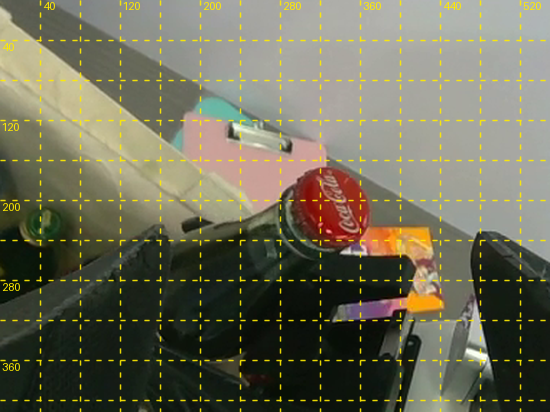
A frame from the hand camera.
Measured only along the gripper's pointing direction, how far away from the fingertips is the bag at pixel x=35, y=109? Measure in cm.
17.2 centimetres.
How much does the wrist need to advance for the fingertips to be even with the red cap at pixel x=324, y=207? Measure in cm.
2.7 centimetres.
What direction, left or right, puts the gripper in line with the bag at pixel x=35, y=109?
Left.
